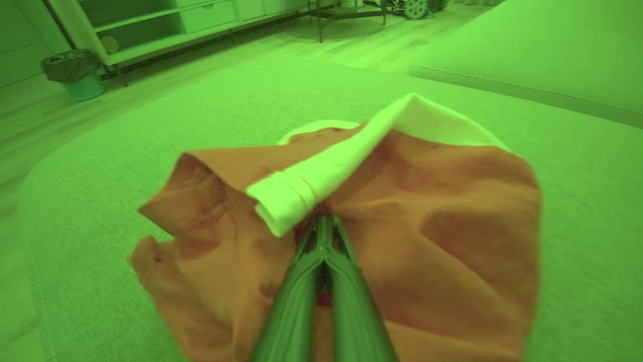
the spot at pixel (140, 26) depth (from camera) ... 1526 millimeters.
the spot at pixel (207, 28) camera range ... 1757 millimeters.
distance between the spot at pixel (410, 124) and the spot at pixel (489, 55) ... 478 millimeters.
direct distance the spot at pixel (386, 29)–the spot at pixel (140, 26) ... 1787 millimeters.
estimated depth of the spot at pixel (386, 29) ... 2034 millimeters.
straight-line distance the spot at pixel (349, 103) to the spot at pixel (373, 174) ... 184 millimeters.
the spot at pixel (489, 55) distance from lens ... 455 millimeters.
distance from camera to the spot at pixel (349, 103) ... 287 millimeters.
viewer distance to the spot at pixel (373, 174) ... 131 millimeters.
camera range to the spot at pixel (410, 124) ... 134 millimeters.
